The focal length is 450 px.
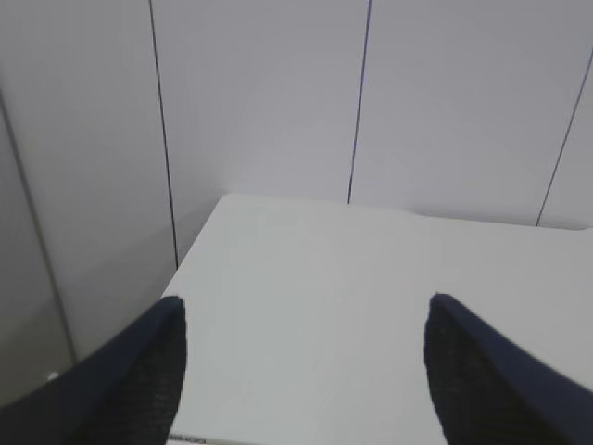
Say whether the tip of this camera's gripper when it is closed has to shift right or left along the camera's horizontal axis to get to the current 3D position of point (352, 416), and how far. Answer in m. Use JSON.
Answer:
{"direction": "right", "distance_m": 0.060}

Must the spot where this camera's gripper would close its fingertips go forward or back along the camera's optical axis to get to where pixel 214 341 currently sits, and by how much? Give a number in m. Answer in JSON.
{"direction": "forward", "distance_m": 0.488}

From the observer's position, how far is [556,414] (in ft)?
0.221

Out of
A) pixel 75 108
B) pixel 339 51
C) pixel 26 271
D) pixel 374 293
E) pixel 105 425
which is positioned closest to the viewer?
pixel 105 425

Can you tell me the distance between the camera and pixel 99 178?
102.5 cm

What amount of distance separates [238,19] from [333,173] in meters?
0.345

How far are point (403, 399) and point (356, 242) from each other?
34.9cm

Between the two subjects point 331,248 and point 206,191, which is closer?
point 331,248

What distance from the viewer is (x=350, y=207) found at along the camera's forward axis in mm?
982

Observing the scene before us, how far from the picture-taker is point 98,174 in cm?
102.1

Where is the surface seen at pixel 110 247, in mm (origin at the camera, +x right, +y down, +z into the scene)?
(-455, 99, 1117)

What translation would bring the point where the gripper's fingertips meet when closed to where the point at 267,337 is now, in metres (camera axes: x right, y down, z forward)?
(-0.043, 0.146, 0.499)

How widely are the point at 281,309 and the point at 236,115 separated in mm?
420

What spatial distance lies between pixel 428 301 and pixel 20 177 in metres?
0.918

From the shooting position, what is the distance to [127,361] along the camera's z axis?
85 mm

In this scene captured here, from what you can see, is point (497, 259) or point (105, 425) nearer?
point (105, 425)

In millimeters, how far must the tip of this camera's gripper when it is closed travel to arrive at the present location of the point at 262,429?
433

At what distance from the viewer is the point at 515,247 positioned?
868 millimetres

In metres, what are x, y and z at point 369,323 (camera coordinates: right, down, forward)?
(0.104, 0.167, 0.658)

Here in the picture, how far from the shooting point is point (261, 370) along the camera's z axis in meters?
0.569

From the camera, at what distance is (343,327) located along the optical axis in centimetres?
64.7

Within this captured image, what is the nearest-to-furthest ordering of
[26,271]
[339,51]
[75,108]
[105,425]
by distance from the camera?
[105,425] < [339,51] < [75,108] < [26,271]

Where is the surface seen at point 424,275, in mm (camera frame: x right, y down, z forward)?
(215, 115, 769)

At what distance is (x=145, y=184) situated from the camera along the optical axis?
101.6cm

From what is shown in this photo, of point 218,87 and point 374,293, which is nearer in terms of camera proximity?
point 374,293

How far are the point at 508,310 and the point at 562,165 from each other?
1.174 feet

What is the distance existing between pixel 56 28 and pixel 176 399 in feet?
3.138
